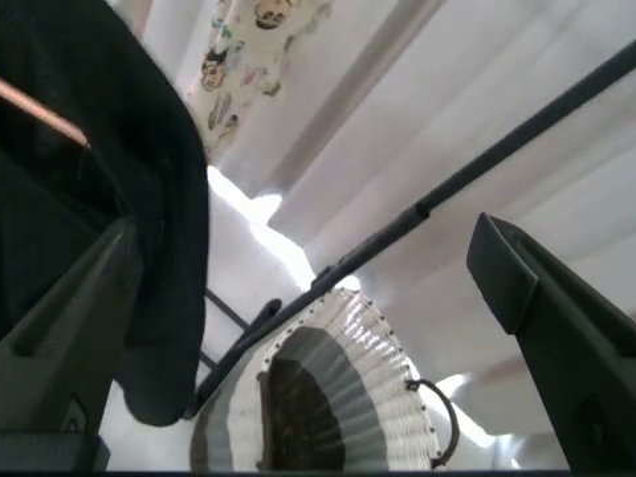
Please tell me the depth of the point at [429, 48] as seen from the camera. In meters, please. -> Approx. 0.831 m.
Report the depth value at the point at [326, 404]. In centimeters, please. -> Approx. 103.2 cm.
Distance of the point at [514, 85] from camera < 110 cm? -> Yes.
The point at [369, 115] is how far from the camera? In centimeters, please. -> Approx. 97.7 cm.
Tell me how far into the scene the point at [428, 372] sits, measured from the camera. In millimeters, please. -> Approx. 1304 mm.
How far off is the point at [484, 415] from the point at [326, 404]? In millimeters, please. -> Approx. 560 mm.
